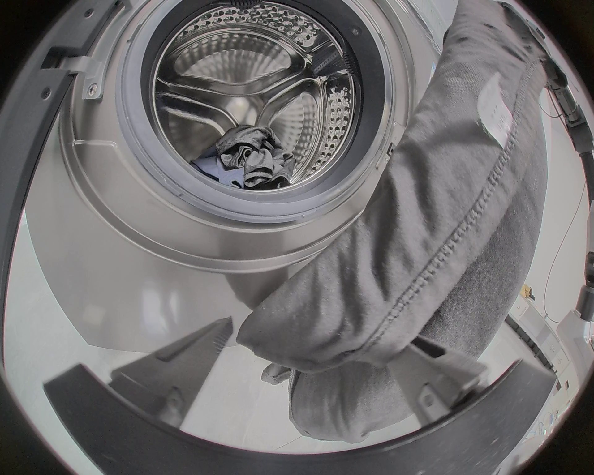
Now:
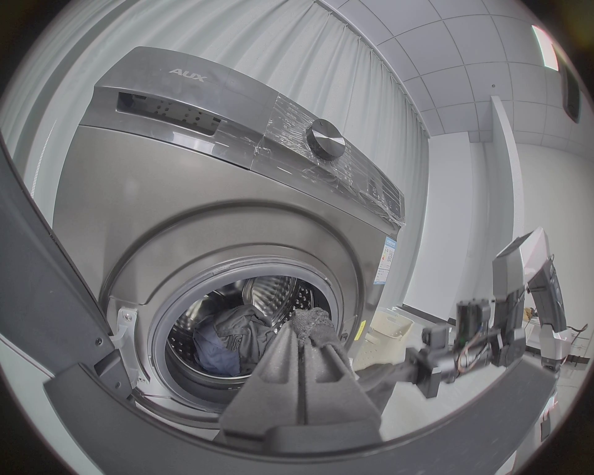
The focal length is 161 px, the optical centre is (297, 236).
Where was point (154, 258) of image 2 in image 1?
out of view
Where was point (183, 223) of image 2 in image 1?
out of view
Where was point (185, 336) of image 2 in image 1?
hidden
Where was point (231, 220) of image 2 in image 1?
out of view
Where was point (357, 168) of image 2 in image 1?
out of view
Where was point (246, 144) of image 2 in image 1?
out of view
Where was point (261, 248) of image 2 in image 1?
out of view
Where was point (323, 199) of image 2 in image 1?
out of view
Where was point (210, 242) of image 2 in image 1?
out of view
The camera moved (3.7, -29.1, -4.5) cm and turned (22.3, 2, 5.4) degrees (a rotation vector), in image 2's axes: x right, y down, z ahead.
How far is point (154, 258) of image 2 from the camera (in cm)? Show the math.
In image 1: out of view, so can't triangulate
Estimated depth ≈ 13.1 cm
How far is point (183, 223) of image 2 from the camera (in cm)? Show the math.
In image 1: out of view, so can't triangulate
Estimated depth ≈ 14.2 cm
